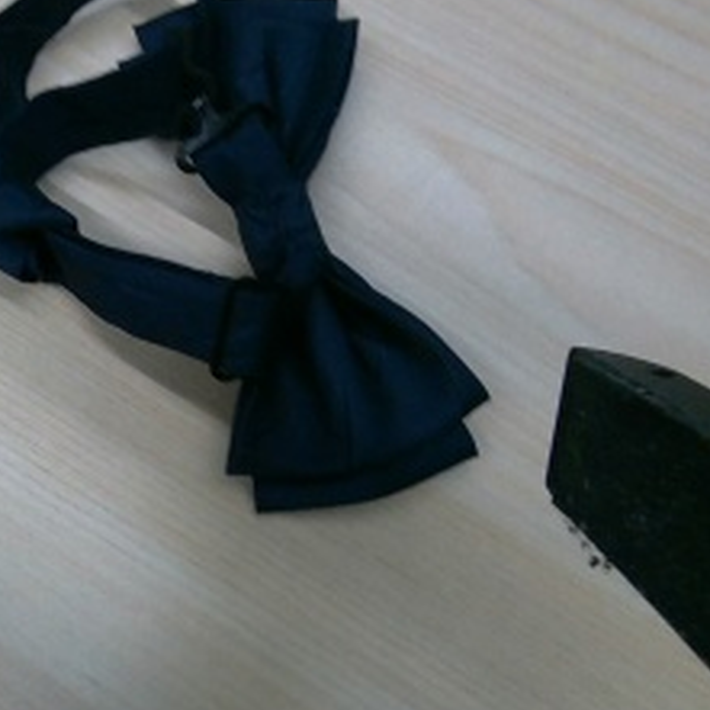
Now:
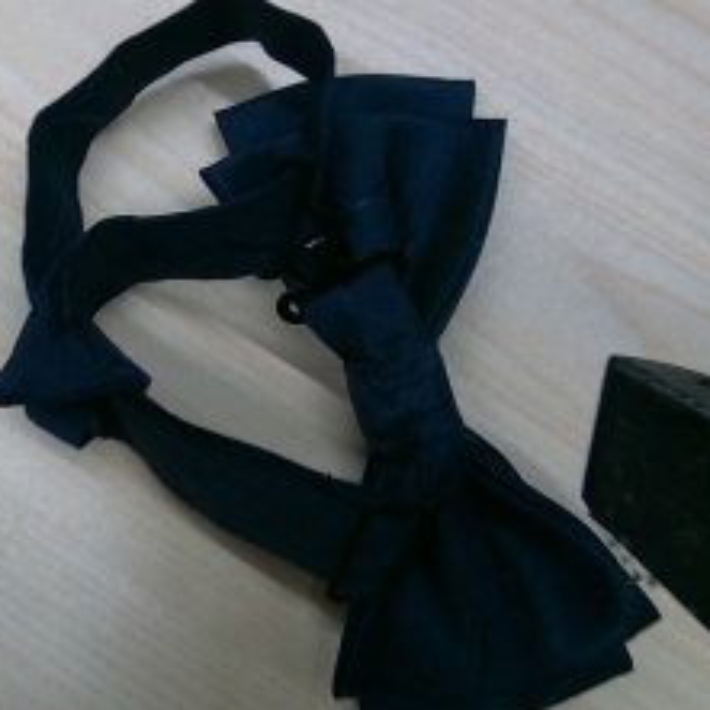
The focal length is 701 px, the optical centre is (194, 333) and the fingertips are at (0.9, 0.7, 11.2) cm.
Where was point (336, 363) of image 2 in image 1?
[229, 214]
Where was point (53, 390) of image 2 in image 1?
out of view
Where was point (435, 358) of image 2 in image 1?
[301, 192]
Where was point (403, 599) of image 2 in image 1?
[278, 383]
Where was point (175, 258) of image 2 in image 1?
[95, 123]
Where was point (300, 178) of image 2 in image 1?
[183, 43]
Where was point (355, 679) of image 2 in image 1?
[245, 454]
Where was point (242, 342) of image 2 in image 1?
[158, 206]
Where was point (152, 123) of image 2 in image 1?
[87, 40]
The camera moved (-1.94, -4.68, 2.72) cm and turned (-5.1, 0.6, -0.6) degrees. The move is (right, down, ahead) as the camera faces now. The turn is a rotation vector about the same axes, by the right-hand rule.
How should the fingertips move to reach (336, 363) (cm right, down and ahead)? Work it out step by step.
In image 1: (229, 214)
Lens distortion: small
With the camera's turn undone = (229, 214) rotated by (5.1, -0.6, 0.6) degrees = (224, 149)
Parallax in y = 149 - 363 = -214 px
Pixels from centre = 149 - 333 = -184 px
Depth = (focal length · move down - pixels from centre · move ahead) / parallax = (701 · (-4.68) - (-184) · 2.72) / (-214) = (-3280.68 - (-500.48)) / (-214) = -2780.2 / (-214) = 13.0 cm
Right of the camera = (x - centre x) · depth / focal length = (336 - 194) · 13.0 / 701 = 2.6 cm
Down from the camera = (y - centre y) · depth / focal length = (363 - 333) · 13.0 / 701 = 0.6 cm
From the fingertips = (right, down, depth) - fingertips = (2.6, 0.6, 13.0) - (0.9, 0.7, 11.2) = (1.7, -0.1, 1.8) cm
Would the fingertips close on that exact spot? no
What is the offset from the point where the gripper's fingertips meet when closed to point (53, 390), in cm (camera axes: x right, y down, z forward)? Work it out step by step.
In image 1: out of view, so can't triangulate
Depth ≈ 11.9 cm
Right of the camera = (x - centre x) · depth / focal length = (53 - 194) · 11.9 / 701 = -2.4 cm
Down from the camera = (y - centre y) · depth / focal length = (390 - 333) · 11.9 / 701 = 1.0 cm
From the fingertips = (right, down, depth) - fingertips = (-2.4, 1.0, 11.9) - (0.9, 0.7, 11.2) = (-3.3, 0.3, 0.7) cm
Would the fingertips close on that exact spot? maybe
